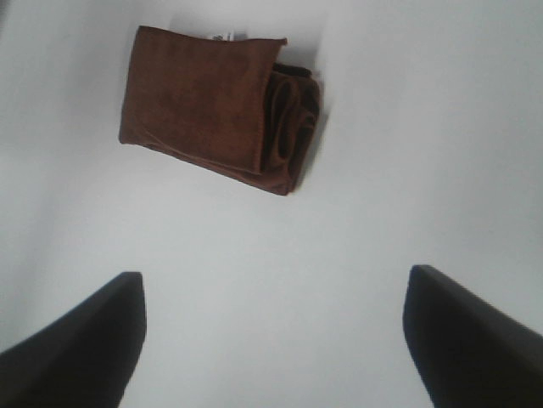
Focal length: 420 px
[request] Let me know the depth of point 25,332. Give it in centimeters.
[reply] Approximately 46.9 cm.
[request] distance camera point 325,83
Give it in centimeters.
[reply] Depth: 34.3 cm.
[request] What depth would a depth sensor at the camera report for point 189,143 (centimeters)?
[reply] Depth: 34.9 cm.
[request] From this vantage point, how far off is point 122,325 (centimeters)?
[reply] Close to 10.3 cm.
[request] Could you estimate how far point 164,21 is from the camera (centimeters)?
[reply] Maybe 39.3 cm.
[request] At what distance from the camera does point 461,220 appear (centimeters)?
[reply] About 31.1 cm from the camera.
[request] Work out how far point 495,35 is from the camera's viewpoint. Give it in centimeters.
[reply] About 29.8 cm from the camera.
